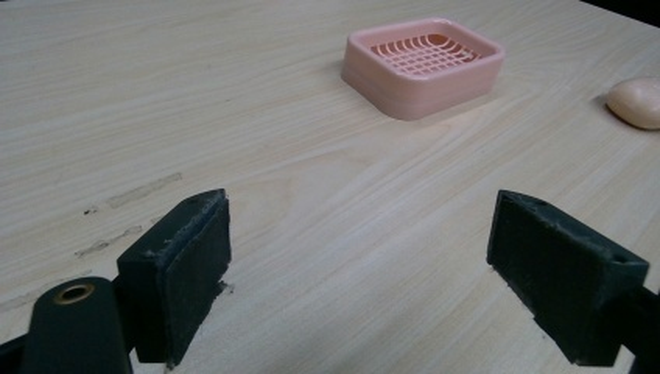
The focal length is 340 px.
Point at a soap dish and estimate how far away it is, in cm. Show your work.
Position in the image: (422, 66)
Opposite edges: (345, 81), (504, 55)
Size in the image = sqrt((504 - 345)^2 + (81 - 55)^2) = 161 px
Actual size: about 12.7 cm
Distance from the camera = focal length * actual size / size in the image = 340 * 12.7 / 161 = 26.8 cm
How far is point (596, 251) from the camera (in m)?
0.065
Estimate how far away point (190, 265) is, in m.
0.070
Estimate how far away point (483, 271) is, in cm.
17.2
